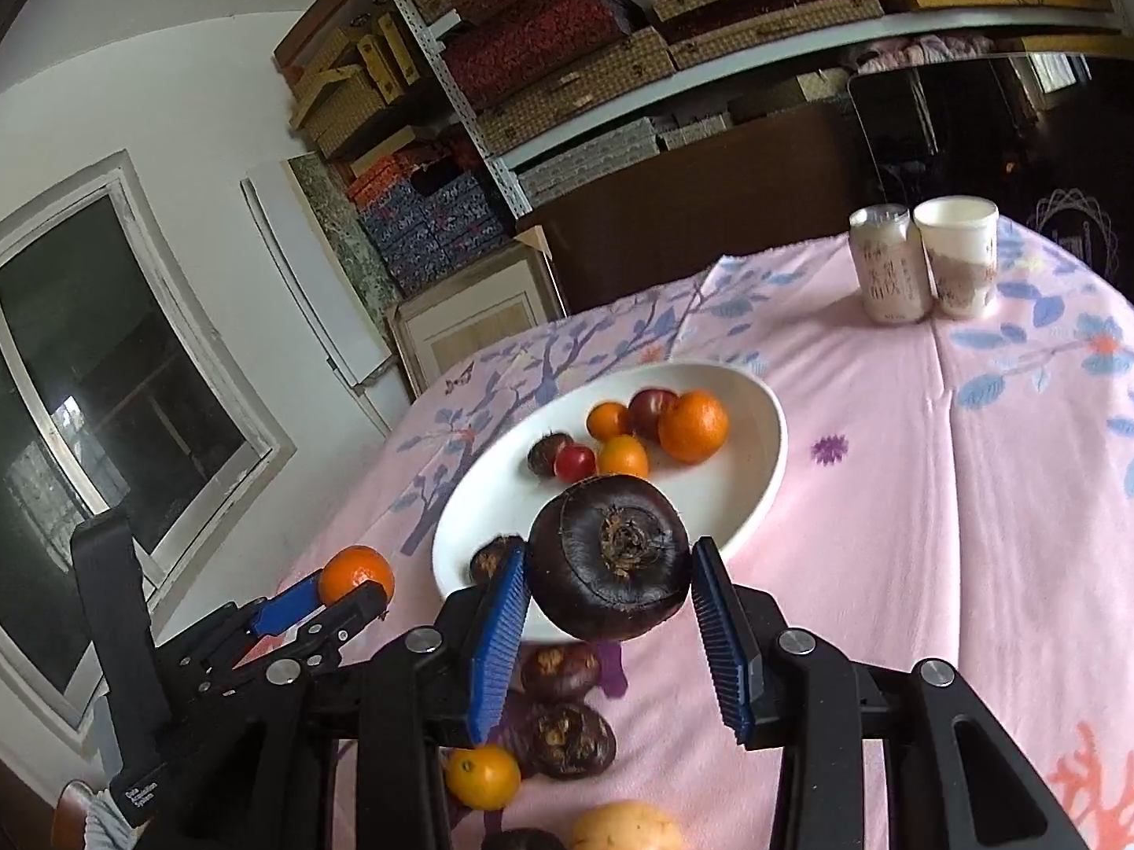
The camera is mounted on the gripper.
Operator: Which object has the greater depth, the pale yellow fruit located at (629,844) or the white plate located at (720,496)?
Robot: The white plate.
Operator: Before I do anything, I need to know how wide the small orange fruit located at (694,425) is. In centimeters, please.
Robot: About 4.7 cm.
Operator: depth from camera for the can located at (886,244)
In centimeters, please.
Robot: About 31.0 cm.
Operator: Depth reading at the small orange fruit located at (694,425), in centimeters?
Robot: About 30.2 cm.
